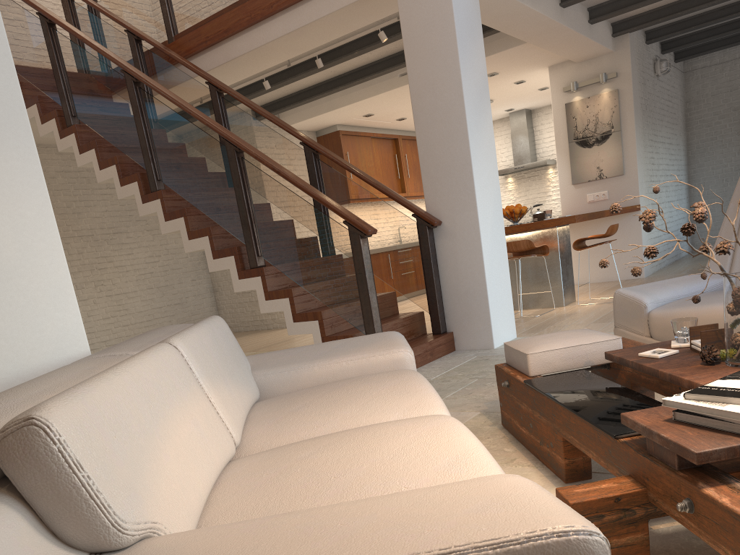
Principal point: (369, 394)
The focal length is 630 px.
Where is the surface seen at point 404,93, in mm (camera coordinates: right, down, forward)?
(449, -3940, 8236)

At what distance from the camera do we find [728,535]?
1.26 m

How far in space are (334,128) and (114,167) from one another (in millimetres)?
4765

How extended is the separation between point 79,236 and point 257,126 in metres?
3.86

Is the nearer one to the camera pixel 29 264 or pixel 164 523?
pixel 164 523

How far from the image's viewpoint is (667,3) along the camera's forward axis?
23.3 ft

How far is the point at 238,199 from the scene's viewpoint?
480cm

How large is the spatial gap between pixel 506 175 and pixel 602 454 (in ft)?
35.2

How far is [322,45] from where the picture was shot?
6.56 meters

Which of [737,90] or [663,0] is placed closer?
[663,0]

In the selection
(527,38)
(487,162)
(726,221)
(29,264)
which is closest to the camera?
(29,264)

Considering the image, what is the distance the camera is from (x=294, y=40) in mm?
5747

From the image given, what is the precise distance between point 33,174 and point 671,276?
7485mm

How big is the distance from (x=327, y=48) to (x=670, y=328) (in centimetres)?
480

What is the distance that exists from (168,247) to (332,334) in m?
5.72

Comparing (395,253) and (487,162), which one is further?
(395,253)

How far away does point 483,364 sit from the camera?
4478 mm

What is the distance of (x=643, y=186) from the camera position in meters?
8.04

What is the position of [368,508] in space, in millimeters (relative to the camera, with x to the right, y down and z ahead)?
(-2, 190, 1056)

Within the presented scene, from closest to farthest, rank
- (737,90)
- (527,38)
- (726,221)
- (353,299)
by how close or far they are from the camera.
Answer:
(726,221) < (353,299) < (527,38) < (737,90)

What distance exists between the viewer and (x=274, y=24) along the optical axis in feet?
18.4

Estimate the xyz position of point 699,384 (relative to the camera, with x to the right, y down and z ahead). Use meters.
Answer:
(0.95, -0.03, 1.82)

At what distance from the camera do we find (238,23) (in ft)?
18.9
